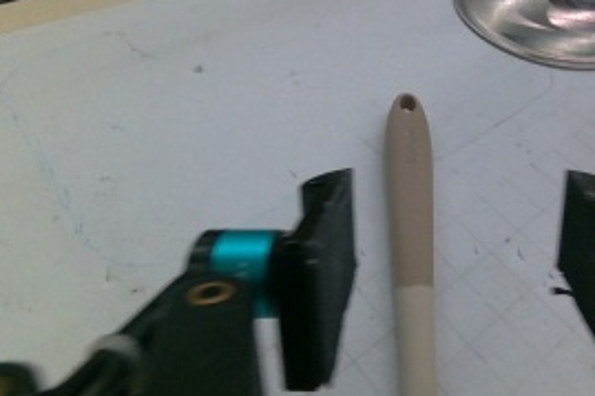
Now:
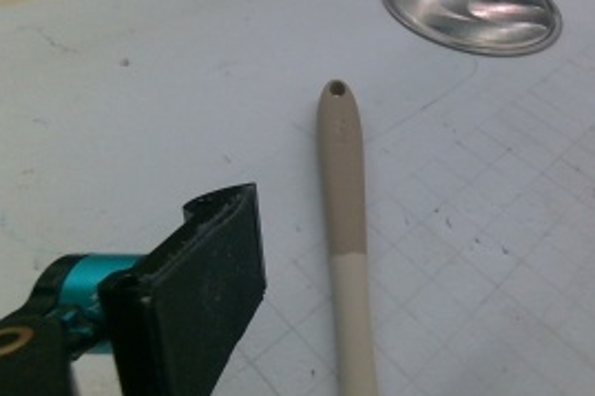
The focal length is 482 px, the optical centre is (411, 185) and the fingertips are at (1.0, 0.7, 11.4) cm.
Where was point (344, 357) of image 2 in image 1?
out of view
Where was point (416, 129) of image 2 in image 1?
[488, 148]
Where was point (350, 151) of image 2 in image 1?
[419, 170]
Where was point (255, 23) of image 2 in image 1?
[326, 30]
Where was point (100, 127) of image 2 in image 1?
[173, 135]
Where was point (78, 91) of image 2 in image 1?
[154, 98]
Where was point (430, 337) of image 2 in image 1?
[497, 382]
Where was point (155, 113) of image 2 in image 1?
[225, 123]
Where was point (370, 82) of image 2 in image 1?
[441, 96]
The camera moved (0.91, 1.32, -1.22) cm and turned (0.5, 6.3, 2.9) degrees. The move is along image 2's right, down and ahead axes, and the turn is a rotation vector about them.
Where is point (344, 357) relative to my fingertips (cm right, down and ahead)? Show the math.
In image 1: out of view, so can't triangulate
Estimated depth ≈ 18.5 cm
Right of the camera = (x − centre x) × depth ÷ focal length = (344 − 411) × 18.5 ÷ 482 = -2.6 cm
Down from the camera = (y − centre y) × depth ÷ focal length = (357 − 185) × 18.5 ÷ 482 = 6.6 cm
From the fingertips = (right, down, depth) − fingertips = (-2.6, 6.6, 18.5) − (1.0, 0.7, 11.4) = (-3.6, 5.9, 7.1) cm
Between the fingers? no
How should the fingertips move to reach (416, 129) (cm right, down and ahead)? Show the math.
In image 1: (488, 148)
Lens distortion: small
With the camera's turn undone = (488, 148) rotated by (-0.5, -6.3, -2.9) degrees = (433, 150)
Parallax in y = 150 − 129 = 21 px
Pixels from centre = 150 − 185 = -35 px
Depth = (focal length × move down − pixels from centre × move ahead) ÷ parallax = (482 × 1.32 − (-35) × (-1.22)) ÷ 21 = (636.24 − 42.7) ÷ 21 = 593.54 ÷ 21 = 28.3 cm
Right of the camera = (x − centre x) × depth ÷ focal length = (416 − 411) × 28.3 ÷ 482 = 0.3 cm
Down from the camera = (y − centre y) × depth ÷ focal length = (129 − 185) × 28.3 ÷ 482 = -3.3 cm
From the fingertips = (right, down, depth) − fingertips = (0.3, -3.3, 28.3) − (1.0, 0.7, 11.4) = (-0.7, -4.0, 16.9) cm
Between the fingers? no
